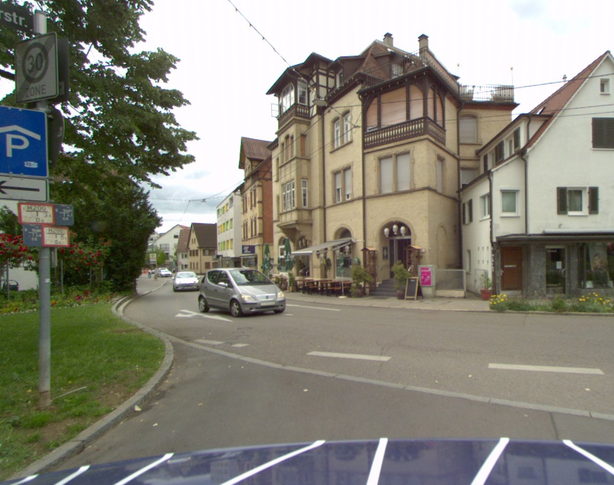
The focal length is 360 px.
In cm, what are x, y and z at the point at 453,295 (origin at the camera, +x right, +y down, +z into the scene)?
(666, 241, 1519)

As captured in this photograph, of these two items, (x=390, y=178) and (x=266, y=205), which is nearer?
(x=390, y=178)

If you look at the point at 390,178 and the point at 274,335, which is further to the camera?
the point at 390,178

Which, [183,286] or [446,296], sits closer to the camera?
[446,296]

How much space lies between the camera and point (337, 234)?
2208 centimetres

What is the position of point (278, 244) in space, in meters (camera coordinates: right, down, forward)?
(-2.04, 0.16, 31.62)

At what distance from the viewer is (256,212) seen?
39.8m

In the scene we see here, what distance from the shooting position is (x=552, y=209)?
12954 mm

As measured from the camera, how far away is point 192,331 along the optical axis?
1005cm

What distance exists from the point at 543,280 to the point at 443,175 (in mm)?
7705

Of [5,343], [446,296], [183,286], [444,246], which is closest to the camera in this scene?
[5,343]

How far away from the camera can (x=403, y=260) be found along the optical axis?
764 inches

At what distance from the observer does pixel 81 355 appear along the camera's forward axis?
5681 millimetres

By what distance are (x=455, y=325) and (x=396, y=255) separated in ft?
32.5

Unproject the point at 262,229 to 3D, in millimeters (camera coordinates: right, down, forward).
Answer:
(-4000, -1294, 38216)

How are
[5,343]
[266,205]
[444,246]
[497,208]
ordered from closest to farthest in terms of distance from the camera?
[5,343] < [497,208] < [444,246] < [266,205]

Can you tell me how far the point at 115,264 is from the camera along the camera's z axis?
855 inches

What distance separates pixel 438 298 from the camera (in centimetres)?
1573

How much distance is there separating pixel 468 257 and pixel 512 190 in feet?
16.6

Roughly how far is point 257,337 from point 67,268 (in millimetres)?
13351

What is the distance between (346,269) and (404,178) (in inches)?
254

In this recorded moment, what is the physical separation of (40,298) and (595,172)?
74.0 feet

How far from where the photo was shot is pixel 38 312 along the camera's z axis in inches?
522
